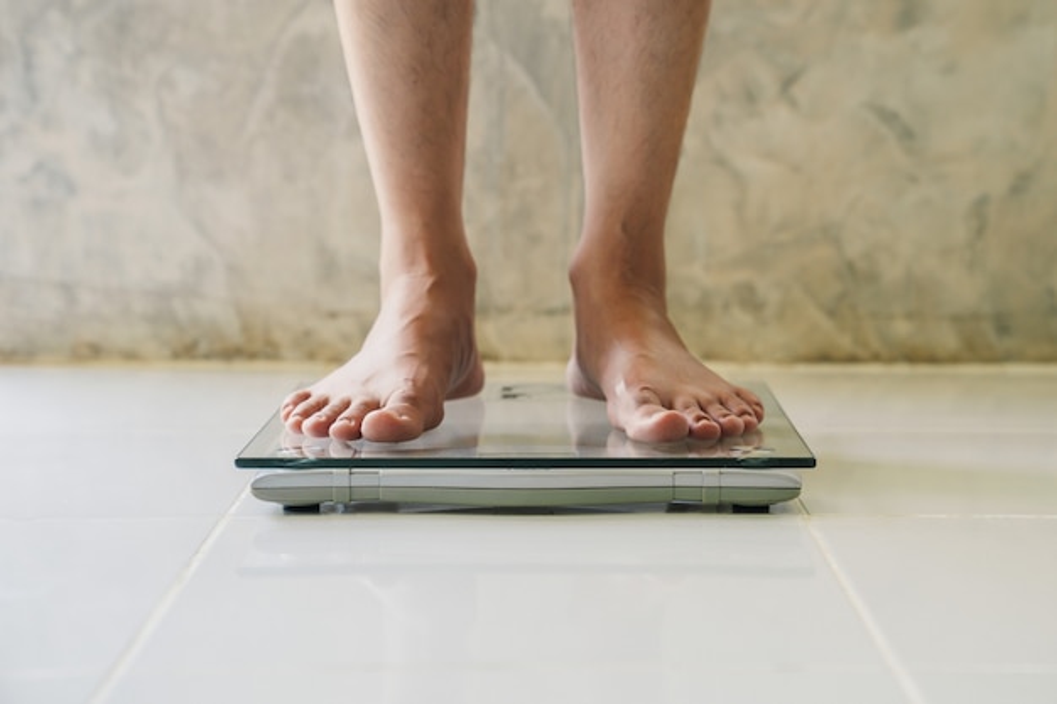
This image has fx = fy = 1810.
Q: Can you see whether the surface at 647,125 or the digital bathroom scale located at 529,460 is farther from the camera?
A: The surface at 647,125.
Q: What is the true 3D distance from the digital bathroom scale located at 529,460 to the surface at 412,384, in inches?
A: 4.1 in.
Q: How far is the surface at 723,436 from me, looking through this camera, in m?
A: 1.019 m.
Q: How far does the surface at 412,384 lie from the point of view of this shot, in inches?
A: 41.1 in.
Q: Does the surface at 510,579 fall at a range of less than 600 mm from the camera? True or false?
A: False.
